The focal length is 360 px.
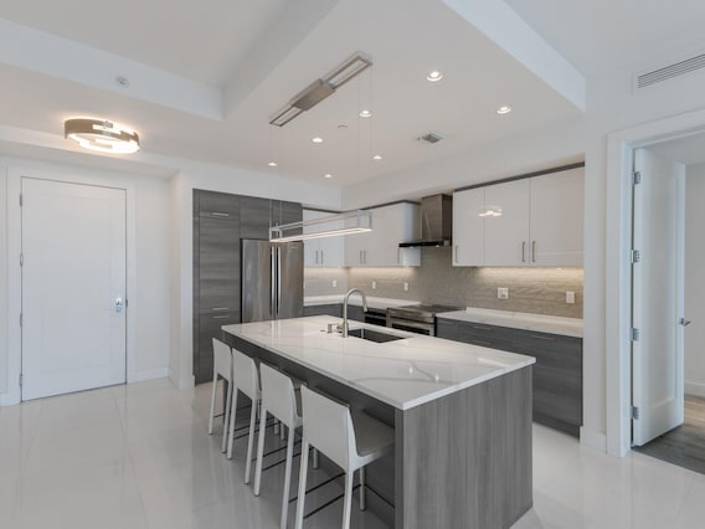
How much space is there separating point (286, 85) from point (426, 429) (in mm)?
2260

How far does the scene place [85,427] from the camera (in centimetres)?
331

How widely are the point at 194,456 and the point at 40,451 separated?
4.07 feet

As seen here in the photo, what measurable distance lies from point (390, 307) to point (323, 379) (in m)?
2.47

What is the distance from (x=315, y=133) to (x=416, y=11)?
5.85ft

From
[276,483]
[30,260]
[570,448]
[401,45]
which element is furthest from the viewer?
[30,260]

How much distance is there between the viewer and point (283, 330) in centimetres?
307

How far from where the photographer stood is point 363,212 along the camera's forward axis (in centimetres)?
247

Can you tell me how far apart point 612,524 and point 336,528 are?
154 cm

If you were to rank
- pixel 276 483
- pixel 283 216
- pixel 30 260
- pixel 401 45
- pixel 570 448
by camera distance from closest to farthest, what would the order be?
1. pixel 401 45
2. pixel 276 483
3. pixel 570 448
4. pixel 30 260
5. pixel 283 216

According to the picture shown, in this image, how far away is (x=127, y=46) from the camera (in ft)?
8.24

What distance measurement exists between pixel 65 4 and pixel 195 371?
360 cm

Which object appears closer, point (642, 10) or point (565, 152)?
point (642, 10)

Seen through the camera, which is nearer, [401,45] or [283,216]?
[401,45]

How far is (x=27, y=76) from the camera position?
2.44 meters

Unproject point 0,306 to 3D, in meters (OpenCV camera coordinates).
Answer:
(-3.61, 0.43, 3.81)

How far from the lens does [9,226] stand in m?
3.86

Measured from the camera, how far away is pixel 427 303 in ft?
16.8

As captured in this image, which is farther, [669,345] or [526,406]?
[669,345]

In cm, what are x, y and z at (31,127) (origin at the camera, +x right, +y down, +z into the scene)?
(-294, -126, 339)

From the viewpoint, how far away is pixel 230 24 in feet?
7.42

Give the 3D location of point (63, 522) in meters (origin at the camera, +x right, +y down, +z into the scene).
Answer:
(-1.64, 1.46, 2.10)

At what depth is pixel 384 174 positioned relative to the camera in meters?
4.97
